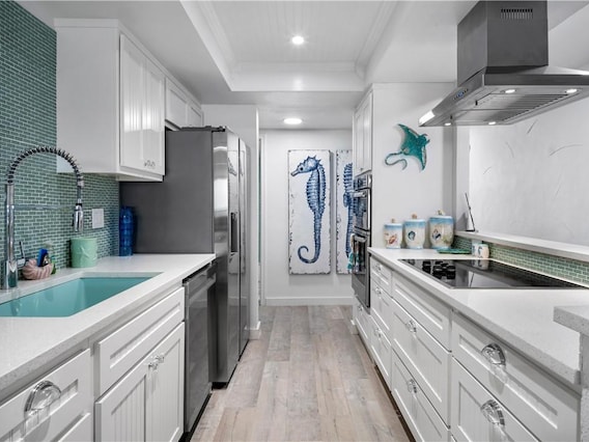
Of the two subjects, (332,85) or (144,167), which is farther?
(332,85)

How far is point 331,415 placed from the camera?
2323 mm

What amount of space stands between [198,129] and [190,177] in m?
0.38

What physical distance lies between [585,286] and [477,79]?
101 cm

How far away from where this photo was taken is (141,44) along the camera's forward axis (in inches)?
90.1

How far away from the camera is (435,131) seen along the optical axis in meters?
3.14

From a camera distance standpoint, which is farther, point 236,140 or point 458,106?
point 236,140

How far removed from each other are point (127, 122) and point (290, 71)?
66.2 inches

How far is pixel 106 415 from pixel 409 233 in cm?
244

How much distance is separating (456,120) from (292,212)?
2.80 metres

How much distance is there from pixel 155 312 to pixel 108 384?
40 centimetres

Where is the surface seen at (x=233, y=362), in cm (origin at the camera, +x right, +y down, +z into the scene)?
(-45, 106, 292)

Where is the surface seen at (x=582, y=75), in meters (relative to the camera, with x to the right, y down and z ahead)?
(1.26, -0.64, 1.68)

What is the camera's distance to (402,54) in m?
2.56

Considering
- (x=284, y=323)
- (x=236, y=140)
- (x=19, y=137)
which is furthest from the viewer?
(x=284, y=323)

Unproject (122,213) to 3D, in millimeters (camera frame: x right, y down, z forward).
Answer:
(-1116, -50, 2546)

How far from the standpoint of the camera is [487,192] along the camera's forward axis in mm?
4743

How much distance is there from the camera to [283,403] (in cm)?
247

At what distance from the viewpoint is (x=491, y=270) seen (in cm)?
203

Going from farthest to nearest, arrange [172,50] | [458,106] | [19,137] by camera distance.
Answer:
[172,50]
[458,106]
[19,137]

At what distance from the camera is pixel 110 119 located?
1.99 metres

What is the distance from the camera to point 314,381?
2785 mm

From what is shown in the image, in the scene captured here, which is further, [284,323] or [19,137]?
[284,323]
